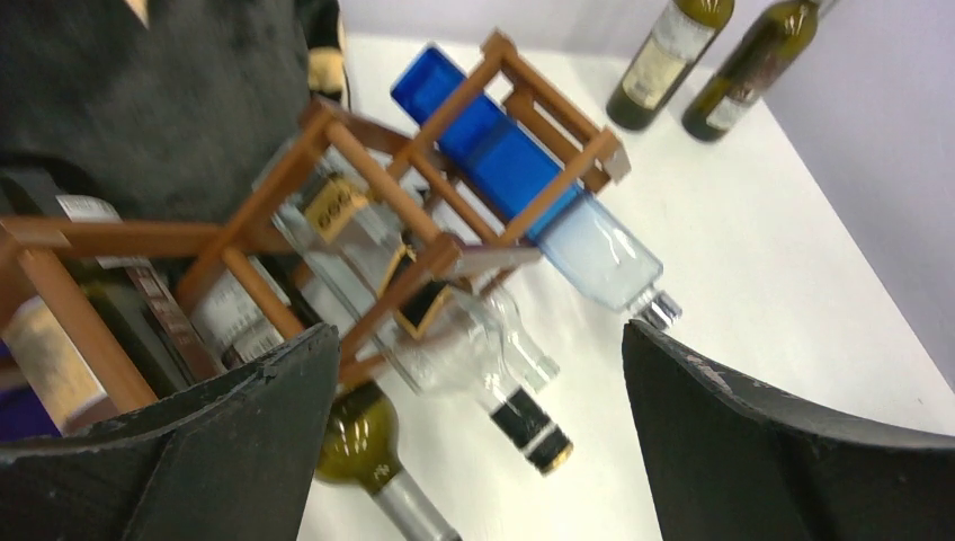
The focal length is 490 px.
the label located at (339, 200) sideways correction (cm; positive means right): -9
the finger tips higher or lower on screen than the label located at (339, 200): lower
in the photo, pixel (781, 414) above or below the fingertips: below
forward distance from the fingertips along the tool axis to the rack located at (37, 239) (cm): 7
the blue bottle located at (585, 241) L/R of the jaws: right
